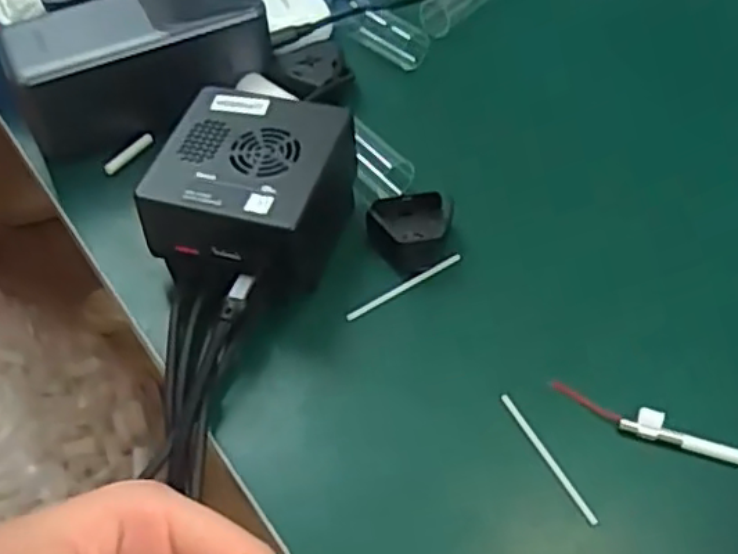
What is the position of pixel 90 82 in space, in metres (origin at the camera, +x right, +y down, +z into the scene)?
(-0.136, -0.093, 0.391)

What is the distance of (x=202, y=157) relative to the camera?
34.1cm

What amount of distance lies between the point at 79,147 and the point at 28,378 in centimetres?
66.9

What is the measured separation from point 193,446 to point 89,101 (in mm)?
191

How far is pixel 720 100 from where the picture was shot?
44.1cm

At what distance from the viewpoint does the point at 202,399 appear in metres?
0.310

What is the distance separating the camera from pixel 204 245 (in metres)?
0.335

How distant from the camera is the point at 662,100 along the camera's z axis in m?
0.453

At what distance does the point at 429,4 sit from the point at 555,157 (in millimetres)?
112

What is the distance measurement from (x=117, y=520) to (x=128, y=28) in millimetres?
258

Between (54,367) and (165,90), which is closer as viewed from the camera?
(165,90)

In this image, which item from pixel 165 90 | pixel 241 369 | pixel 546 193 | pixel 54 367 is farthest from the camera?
pixel 54 367

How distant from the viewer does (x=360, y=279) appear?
1.160 ft

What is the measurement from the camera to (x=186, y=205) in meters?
0.322

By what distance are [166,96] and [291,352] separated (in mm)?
161

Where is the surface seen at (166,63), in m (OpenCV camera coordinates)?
(-0.102, -0.105, 0.405)

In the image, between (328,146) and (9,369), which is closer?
(328,146)

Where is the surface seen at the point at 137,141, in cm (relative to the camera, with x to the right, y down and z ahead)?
(-12.0, -6.9, 41.4)

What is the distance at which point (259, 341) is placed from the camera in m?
0.340

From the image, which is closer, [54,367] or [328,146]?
[328,146]

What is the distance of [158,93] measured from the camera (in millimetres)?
410

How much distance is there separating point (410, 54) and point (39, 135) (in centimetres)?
20.1

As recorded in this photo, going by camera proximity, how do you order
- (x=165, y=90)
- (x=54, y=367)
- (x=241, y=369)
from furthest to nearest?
(x=54, y=367) > (x=165, y=90) > (x=241, y=369)
